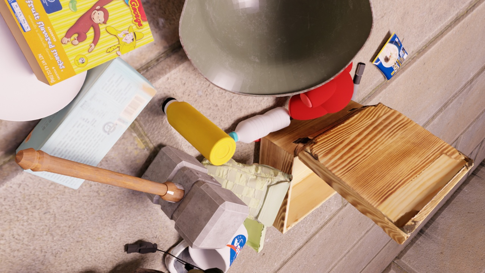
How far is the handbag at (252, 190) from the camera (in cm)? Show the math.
Edges: (201, 161), (284, 198)
True span ~ 17.6 cm
Apparent span = sqrt((284 - 201)**2 + (198 - 161)**2) = 91 px
Focal length ~ 350 px
Depth = focal length * true span / apparent span = 350 * 17.6 / 91 = 67.7 cm
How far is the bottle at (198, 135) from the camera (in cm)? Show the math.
Edges: (166, 98), (230, 158)
True span ~ 12.6 cm
Apparent span = sqrt((230 - 166)**2 + (158 - 98)**2) = 88 px
Depth = focal length * true span / apparent span = 350 * 12.6 / 88 = 50.1 cm
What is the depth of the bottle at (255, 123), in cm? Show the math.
Edges: (232, 138), (288, 113)
True span ~ 11.9 cm
Apparent span = sqrt((288 - 232)**2 + (138 - 113)**2) = 61 px
Depth = focal length * true span / apparent span = 350 * 11.9 / 61 = 68.3 cm
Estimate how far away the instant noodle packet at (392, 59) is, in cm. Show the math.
Edges: (394, 32), (387, 80)
True span ~ 12.3 cm
Apparent span = sqrt((394 - 387)**2 + (80 - 32)**2) = 49 px
Depth = focal length * true span / apparent span = 350 * 12.3 / 49 = 87.9 cm
